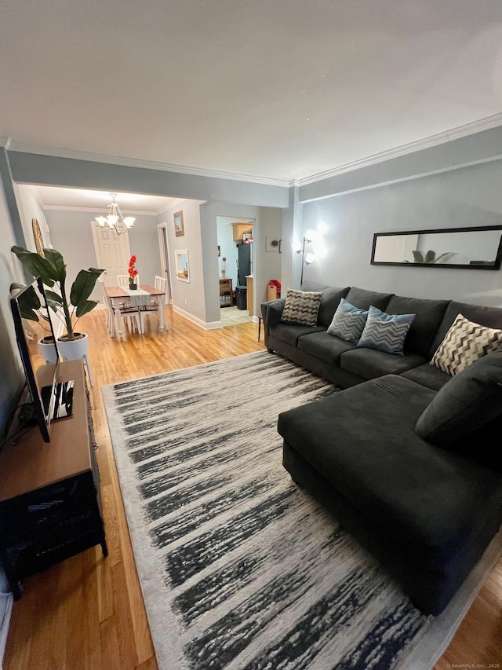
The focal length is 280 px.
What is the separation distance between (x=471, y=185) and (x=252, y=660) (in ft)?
12.0

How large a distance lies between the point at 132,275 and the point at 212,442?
4096 millimetres

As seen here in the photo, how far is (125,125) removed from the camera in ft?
7.50

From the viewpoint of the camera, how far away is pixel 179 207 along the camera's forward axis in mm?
5613

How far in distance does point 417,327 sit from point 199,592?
2698 mm

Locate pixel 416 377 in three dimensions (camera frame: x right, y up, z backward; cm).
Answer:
(135, -35, -226)

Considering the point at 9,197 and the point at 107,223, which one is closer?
the point at 9,197

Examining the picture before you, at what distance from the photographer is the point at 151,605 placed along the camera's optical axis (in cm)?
118

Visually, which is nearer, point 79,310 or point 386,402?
point 386,402

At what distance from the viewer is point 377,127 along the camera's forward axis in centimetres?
238

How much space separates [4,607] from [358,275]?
13.5 feet

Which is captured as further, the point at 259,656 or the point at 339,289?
the point at 339,289

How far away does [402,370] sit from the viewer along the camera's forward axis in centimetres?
241

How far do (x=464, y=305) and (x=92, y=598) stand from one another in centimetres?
328

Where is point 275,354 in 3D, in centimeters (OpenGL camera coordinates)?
(36, -28, -397)

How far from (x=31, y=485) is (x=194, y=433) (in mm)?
1250

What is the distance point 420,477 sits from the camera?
4.00 ft

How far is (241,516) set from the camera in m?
1.58

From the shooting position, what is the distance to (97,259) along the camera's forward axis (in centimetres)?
682

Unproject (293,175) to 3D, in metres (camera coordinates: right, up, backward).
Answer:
(0.59, 2.21, -3.84)

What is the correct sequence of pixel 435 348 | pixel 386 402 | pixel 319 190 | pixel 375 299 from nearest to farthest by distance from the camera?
pixel 386 402 < pixel 435 348 < pixel 375 299 < pixel 319 190

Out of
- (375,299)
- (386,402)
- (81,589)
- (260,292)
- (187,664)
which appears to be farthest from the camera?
(260,292)

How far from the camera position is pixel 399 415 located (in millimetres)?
1674
